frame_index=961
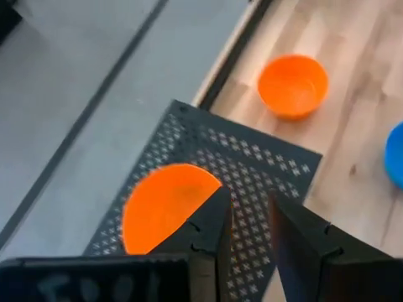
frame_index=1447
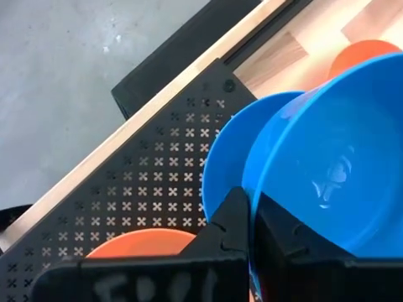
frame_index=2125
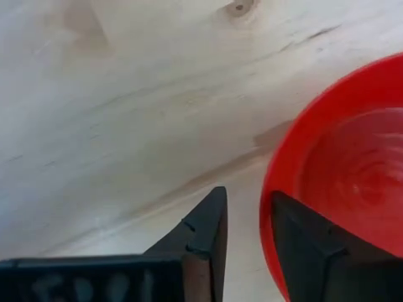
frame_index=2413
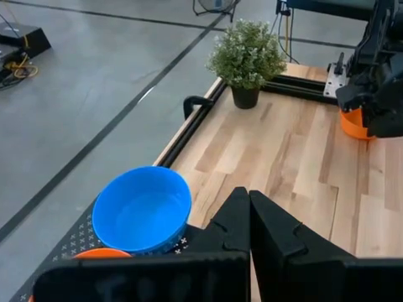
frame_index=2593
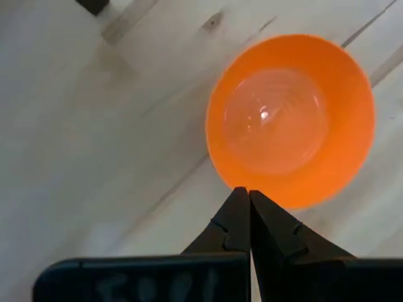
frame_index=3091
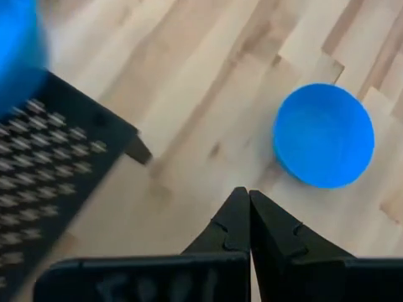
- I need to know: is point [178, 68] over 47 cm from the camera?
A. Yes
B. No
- B
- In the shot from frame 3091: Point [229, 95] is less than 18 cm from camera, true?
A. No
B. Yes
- A
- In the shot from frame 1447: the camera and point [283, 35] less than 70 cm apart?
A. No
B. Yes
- B
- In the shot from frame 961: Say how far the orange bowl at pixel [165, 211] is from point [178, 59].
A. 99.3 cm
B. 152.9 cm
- B
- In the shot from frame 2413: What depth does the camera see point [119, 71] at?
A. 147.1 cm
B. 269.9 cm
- B
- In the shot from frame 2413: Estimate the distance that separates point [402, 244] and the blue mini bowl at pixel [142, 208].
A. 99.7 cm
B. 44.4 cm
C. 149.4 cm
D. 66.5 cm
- B
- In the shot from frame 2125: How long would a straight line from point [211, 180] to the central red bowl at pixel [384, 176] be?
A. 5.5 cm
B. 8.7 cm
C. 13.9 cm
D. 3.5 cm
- B
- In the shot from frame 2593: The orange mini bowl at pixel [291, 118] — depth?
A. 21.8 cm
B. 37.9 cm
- A
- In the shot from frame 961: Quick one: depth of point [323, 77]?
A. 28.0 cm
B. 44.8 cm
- B
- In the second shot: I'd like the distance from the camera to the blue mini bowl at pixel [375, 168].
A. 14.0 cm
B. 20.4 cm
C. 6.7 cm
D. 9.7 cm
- A
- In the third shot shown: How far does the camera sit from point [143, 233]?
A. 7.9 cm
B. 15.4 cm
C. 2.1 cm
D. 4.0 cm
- B
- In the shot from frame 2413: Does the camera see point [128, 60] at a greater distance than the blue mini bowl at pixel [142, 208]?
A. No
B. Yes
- B
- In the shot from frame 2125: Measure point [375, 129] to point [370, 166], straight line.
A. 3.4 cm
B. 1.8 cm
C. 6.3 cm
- B
